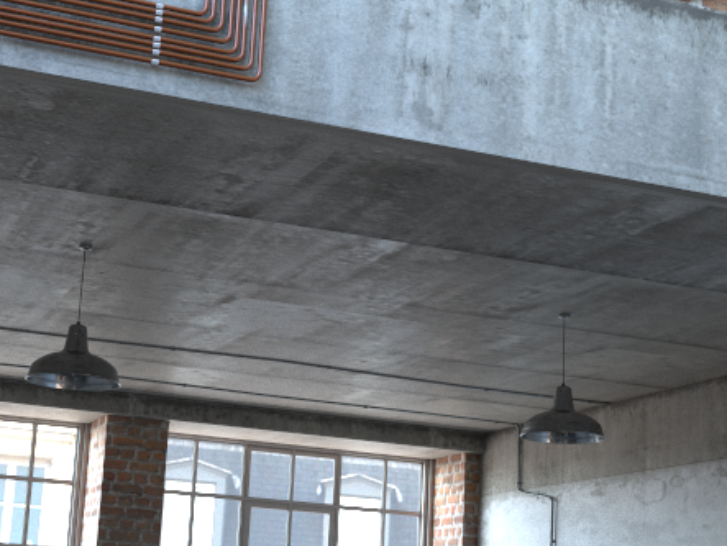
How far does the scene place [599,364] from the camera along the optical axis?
407 inches

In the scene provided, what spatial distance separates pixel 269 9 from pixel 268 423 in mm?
8742

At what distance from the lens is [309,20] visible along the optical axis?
4.53 m

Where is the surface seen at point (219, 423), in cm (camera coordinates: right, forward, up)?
(-128, 1276, -133)

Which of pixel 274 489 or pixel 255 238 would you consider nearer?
pixel 255 238

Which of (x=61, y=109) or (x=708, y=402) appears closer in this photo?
(x=61, y=109)

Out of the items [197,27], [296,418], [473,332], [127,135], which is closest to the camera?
[197,27]

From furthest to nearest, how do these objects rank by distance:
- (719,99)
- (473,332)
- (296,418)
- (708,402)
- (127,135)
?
1. (296,418)
2. (708,402)
3. (473,332)
4. (719,99)
5. (127,135)

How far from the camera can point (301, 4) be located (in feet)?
14.8

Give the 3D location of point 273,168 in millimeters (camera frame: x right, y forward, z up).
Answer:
(-305, 4904, 353)

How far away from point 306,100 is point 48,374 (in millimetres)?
3804

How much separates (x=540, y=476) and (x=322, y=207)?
308 inches

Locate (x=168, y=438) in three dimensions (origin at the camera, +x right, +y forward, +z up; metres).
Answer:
(-1.82, 13.45, -1.54)

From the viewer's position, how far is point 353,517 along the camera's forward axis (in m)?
14.0

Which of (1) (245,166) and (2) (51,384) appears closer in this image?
(1) (245,166)

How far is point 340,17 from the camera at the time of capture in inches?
180

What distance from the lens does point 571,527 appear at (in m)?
12.1

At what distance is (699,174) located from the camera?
498 cm

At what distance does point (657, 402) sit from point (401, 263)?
4.04m

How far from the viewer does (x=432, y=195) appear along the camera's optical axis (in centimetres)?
513

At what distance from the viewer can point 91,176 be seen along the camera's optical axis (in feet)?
16.7

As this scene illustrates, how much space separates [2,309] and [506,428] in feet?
18.1

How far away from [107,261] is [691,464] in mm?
4825
